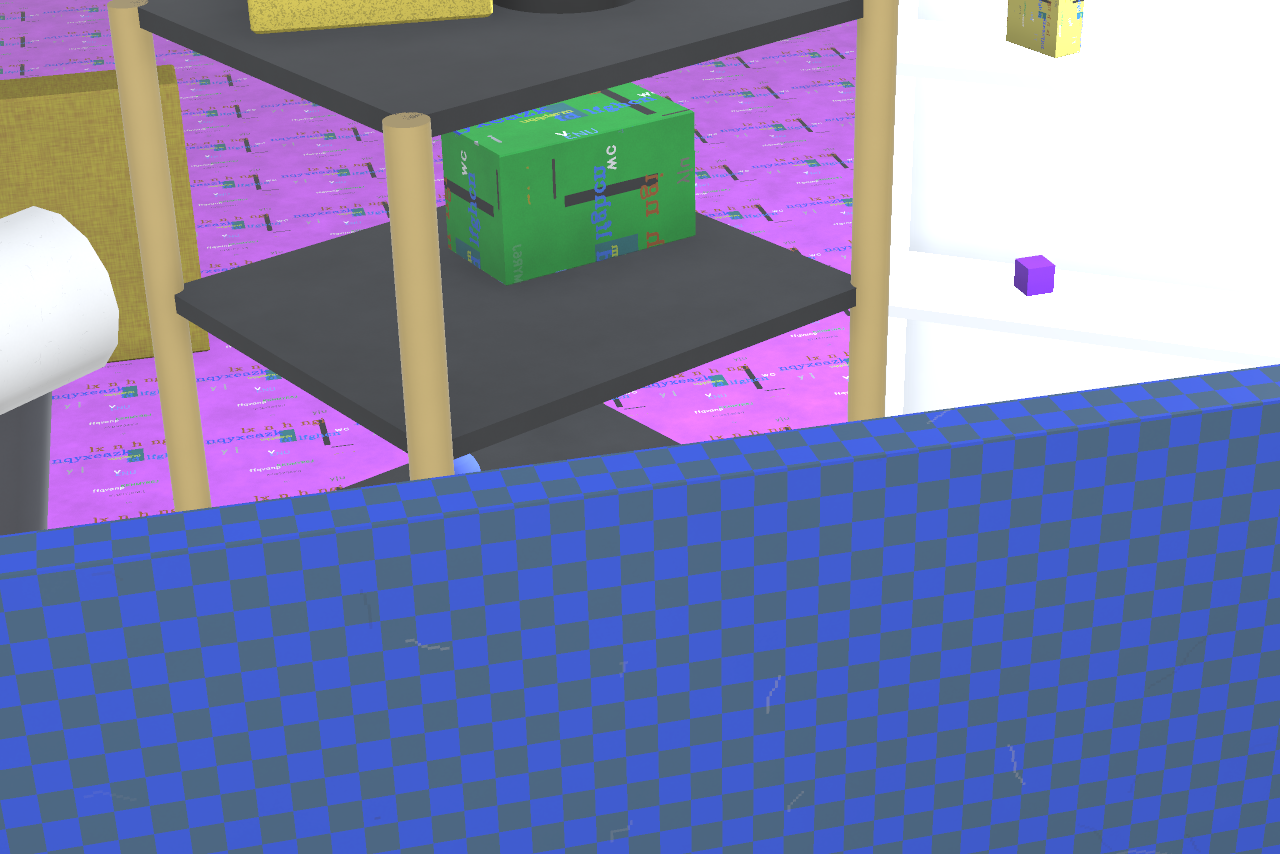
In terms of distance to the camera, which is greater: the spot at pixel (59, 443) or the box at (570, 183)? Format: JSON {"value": "spot at pixel (59, 443)"}
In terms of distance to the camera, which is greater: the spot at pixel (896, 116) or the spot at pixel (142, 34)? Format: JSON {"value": "spot at pixel (896, 116)"}
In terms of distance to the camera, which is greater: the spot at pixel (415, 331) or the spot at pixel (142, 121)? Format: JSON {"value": "spot at pixel (142, 121)"}
